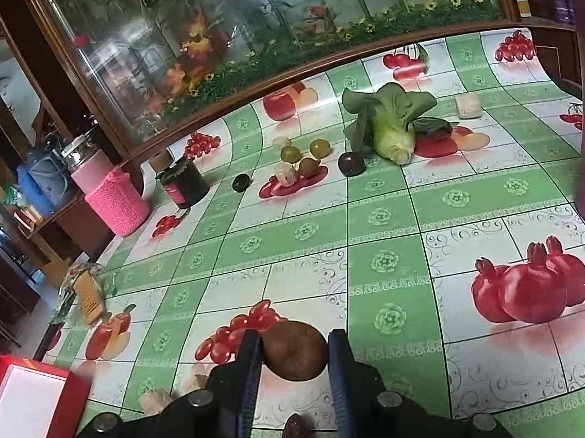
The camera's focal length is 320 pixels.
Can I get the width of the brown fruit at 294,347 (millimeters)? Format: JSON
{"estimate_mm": 23}
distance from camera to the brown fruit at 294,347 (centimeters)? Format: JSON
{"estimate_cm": 10.9}
